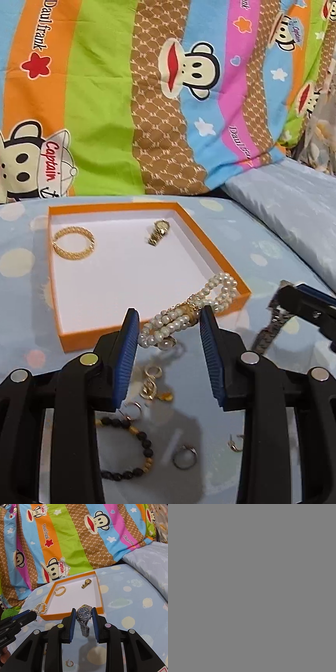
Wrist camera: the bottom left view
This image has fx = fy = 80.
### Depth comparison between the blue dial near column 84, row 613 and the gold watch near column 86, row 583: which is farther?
gold watch

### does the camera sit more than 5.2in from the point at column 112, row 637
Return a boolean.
False

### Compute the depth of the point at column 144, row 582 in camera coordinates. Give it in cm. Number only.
24

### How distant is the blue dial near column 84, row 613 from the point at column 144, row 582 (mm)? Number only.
268

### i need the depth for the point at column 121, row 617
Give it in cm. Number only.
18

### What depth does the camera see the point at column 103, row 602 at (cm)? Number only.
24

